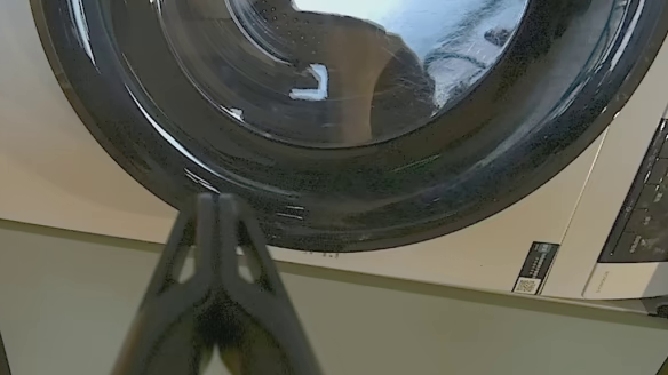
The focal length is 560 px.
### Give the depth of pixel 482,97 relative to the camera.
The distance between the lens and pixel 482,97 is 495 mm.

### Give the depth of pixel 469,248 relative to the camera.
The distance between the lens and pixel 469,248 is 586 mm.

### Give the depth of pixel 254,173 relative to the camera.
The distance between the lens and pixel 254,173 is 514 mm.

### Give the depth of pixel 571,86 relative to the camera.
The distance between the lens and pixel 571,86 is 455 mm.

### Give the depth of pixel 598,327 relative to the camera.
The distance between the lens and pixel 598,327 is 617 mm.

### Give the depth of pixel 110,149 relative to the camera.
The distance between the lens and pixel 110,149 is 481 mm.

